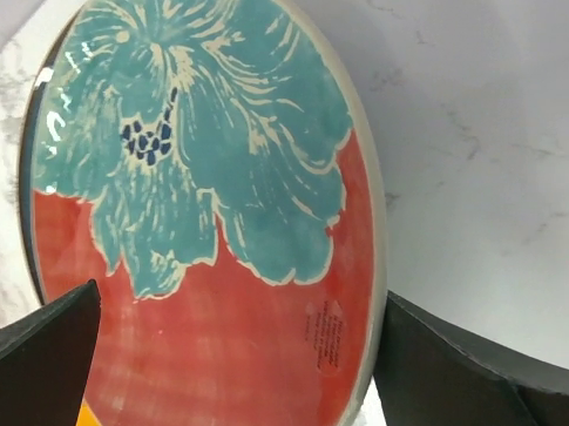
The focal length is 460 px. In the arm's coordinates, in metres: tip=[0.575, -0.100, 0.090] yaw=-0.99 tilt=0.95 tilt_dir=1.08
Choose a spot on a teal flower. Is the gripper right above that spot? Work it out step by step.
Teal flower: at (214, 242)
Going straight down, the gripper lands at: (272, 281)
Error right in the image ≈ -0.031 m
Error up in the image ≈ 0.013 m
Image right, in the arm's axes = (cos(yaw), sin(yaw)) = (cos(-0.99), sin(-0.99)) = (0.549, -0.836)
Image up, in the arm's axes = (-sin(yaw), cos(yaw)) = (0.836, 0.549)
Move = error right · image right + error up · image up = -0.031 · (0.549, -0.836) + 0.013 · (0.836, 0.549) = (-0.006, 0.033) m
New position = tip + move = (0.575, -0.100) + (-0.006, 0.033) = (0.569, -0.067) m
Distance to move = √((-0.006)² + 0.033²) = 0.034 m
Lined up (within 0.02 m)? 0.034 ≥ 0.02, so no
